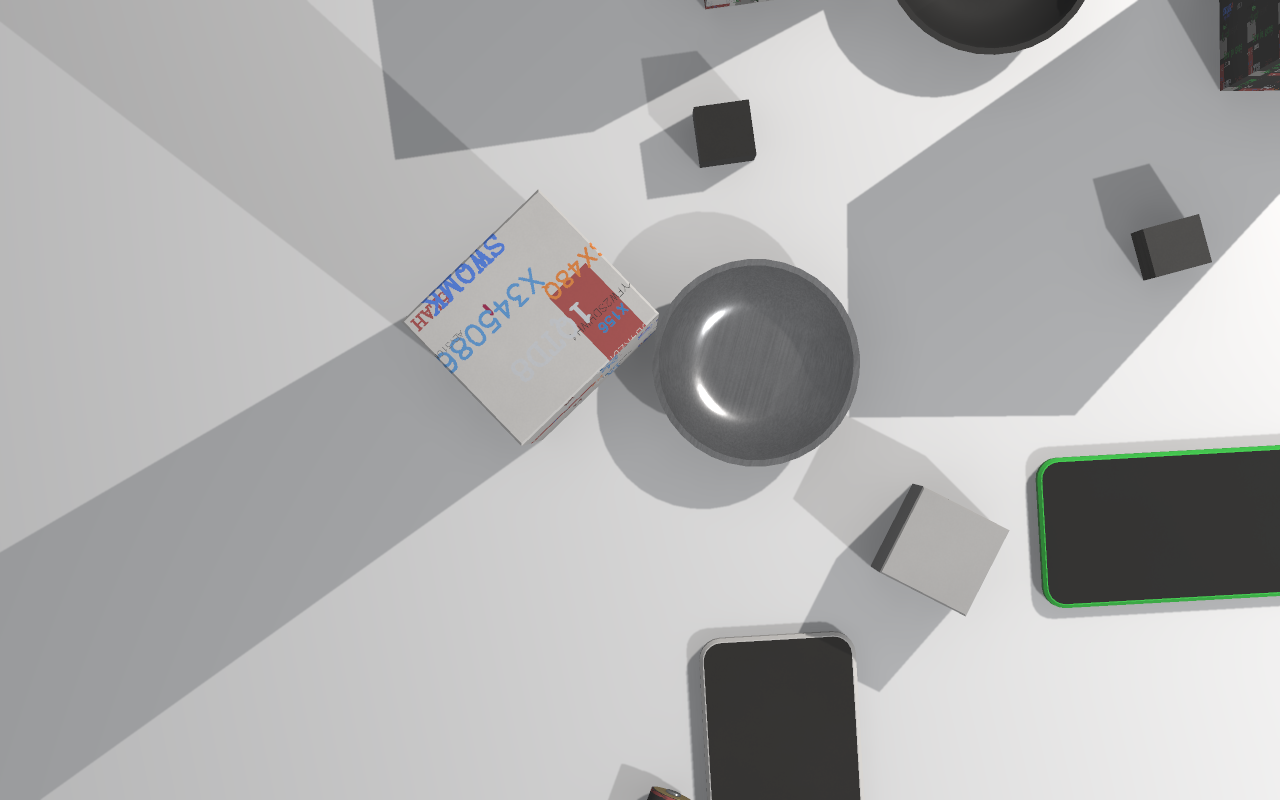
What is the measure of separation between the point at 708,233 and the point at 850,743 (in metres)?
0.25

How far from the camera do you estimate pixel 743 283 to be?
109.0 centimetres

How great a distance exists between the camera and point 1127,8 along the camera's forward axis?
43.48 inches

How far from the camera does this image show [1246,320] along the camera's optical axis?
1.10 meters

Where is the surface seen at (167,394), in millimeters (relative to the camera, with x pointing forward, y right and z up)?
(1104, -222, 3)

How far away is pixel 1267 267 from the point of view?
3.622 ft

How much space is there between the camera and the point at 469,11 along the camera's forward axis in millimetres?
1104

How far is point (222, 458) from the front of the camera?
3.620 feet

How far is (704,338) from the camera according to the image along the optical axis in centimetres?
109.9

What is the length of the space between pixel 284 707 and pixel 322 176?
0.820ft

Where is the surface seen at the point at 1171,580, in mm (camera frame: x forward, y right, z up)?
(1095, 248, -84)

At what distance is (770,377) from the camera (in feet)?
3.61

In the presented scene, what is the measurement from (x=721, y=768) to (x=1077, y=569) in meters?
0.19

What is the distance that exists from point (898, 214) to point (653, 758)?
280mm
